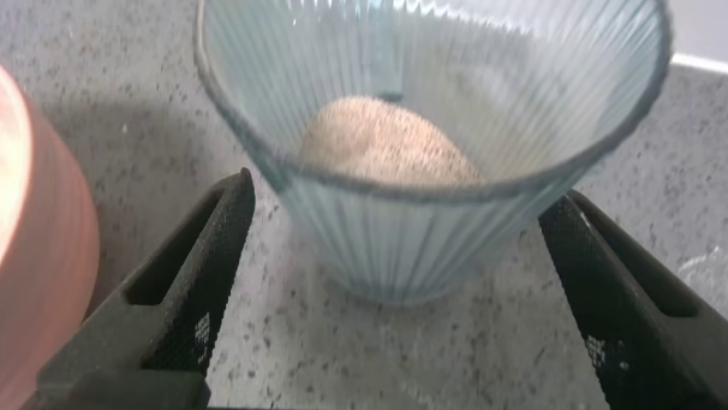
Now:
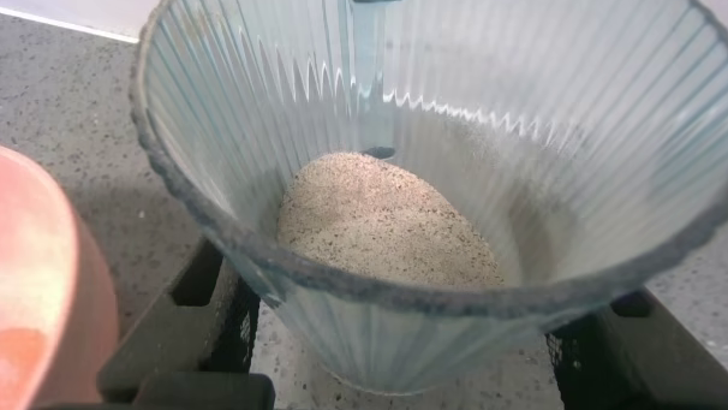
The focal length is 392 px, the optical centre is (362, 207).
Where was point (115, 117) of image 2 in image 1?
[92, 29]
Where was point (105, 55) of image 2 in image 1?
out of view
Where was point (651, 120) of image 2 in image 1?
out of view
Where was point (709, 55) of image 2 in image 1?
out of view
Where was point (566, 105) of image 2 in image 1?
out of view
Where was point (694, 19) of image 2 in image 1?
out of view
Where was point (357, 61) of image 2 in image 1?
out of view
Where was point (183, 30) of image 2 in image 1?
out of view
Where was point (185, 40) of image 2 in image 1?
out of view
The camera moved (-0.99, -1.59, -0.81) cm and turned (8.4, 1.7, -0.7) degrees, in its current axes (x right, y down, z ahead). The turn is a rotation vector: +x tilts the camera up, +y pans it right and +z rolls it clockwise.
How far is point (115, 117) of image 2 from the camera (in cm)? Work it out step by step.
Same point in image 1: (92, 29)
Lens distortion: small
Without the rotation = (92, 29) rotated by (-8.4, -1.7, 0.7) degrees = (92, 88)
Parallax in y = 88 - 117 = -29 px
Pixels from centre = 88 - 207 = -119 px
Depth = (focal length · move down - pixels from centre · move ahead) / parallax = (392 · (-1.59) - (-119) · (-0.81)) / (-29) = (-623.28 - 96.39) / (-29) = -719.67 / (-29) = 24.8 cm
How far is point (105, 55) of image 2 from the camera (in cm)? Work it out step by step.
Same point in image 1: out of view, so can't triangulate
Estimated depth ≈ 27.8 cm
